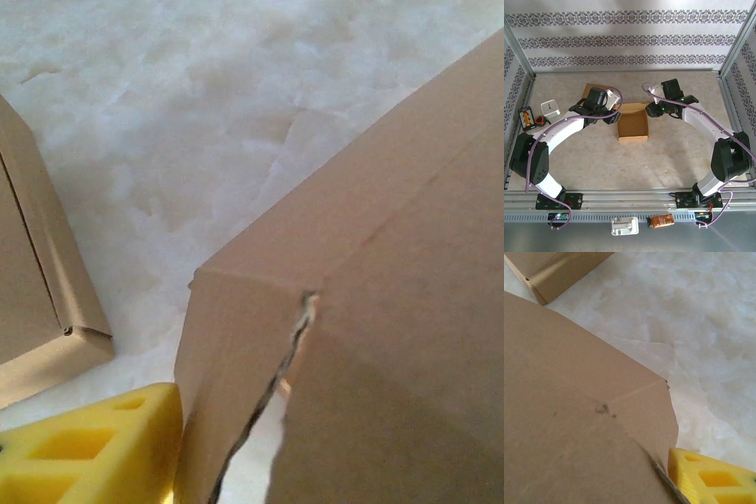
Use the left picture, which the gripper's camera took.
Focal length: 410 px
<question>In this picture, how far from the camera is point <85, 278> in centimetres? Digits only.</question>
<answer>23</answer>
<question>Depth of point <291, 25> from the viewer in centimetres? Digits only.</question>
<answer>30</answer>
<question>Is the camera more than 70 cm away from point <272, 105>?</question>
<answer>no</answer>
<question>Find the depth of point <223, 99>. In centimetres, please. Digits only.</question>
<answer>28</answer>
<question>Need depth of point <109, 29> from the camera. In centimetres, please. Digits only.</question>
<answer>30</answer>
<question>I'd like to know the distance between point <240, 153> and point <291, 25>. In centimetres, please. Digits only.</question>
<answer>11</answer>
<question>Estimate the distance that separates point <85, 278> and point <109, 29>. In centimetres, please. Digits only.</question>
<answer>19</answer>
